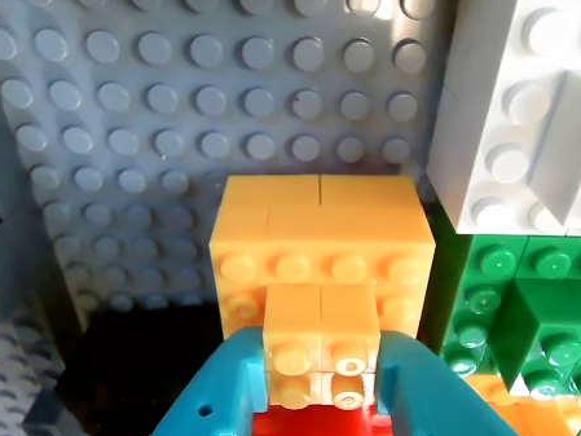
- Tell me how far into the scene point column 48, row 22 sits, measured from the camera. Answer in cm.
- 7.0cm
- Is point column 97, row 287 more than 14cm from where the picture was taken?
- no
- I want to know how far the wider orange block at column 320, row 239 is from the camera. Answer in cm.
- 6.3cm
